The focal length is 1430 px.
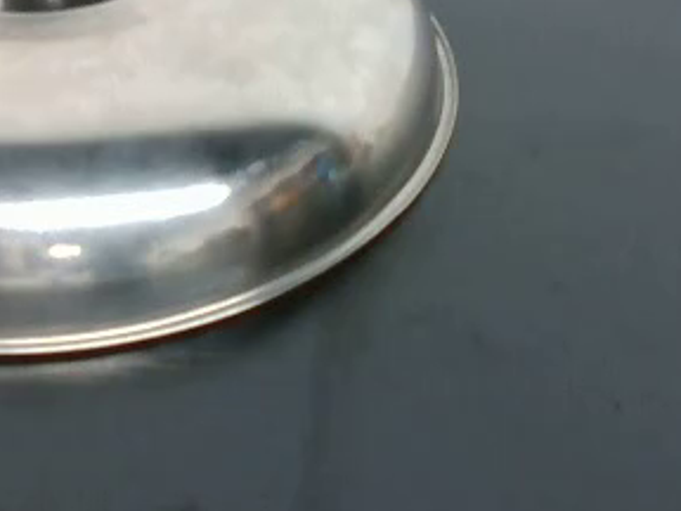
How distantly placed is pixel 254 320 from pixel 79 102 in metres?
0.066

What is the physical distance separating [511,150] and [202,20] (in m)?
0.090

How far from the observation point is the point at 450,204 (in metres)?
0.371

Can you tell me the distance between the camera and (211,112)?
34.4 centimetres

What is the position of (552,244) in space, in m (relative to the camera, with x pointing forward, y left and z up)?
(0.359, -0.053, 0.003)

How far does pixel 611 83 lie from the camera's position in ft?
1.347

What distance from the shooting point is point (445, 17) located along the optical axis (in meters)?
0.437

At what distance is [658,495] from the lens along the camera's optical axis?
0.299 m

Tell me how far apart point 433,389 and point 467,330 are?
0.021 metres

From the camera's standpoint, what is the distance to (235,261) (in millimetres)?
336

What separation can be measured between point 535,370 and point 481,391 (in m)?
0.015

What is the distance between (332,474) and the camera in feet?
0.995

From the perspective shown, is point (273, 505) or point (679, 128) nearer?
point (273, 505)

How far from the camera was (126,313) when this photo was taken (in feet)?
1.079

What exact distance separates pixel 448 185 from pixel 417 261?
0.031 meters

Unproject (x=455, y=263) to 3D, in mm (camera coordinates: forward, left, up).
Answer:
(353, -28, -2)

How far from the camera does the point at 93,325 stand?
0.328 meters

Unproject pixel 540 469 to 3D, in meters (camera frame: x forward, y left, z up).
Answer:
(0.304, -0.043, -0.046)

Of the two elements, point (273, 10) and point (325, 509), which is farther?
point (273, 10)

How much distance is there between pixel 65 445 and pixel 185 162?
71mm

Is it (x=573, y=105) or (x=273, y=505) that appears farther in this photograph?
(x=573, y=105)
